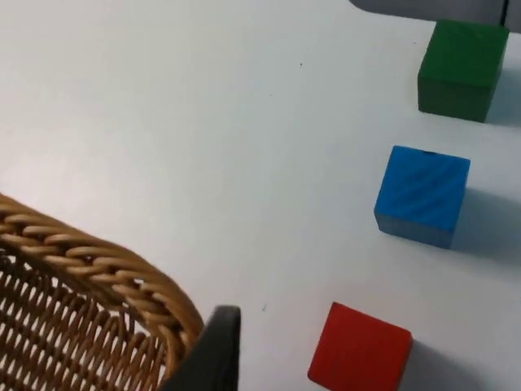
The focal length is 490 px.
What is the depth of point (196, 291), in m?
0.396
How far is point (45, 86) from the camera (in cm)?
53.1
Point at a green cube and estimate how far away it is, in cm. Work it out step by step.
Location: (463, 68)
Endpoints: (450, 117), (470, 23)
Apparent size = √((470 - 450)² + (117 - 23)²) = 96 px
Physical size ≈ 6.7 cm
Distance = focal length · physical size / apparent size = 490 · 6.7 / 96 = 34.2 cm
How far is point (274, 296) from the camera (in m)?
0.375
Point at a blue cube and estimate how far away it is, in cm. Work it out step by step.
Location: (423, 196)
Endpoints: (381, 184), (461, 205)
Apparent size = √((461 - 381)² + (205 - 184)²) = 83 px
Physical size ≈ 5.0 cm
Distance = focal length · physical size / apparent size = 490 · 5.0 / 83 = 29.5 cm
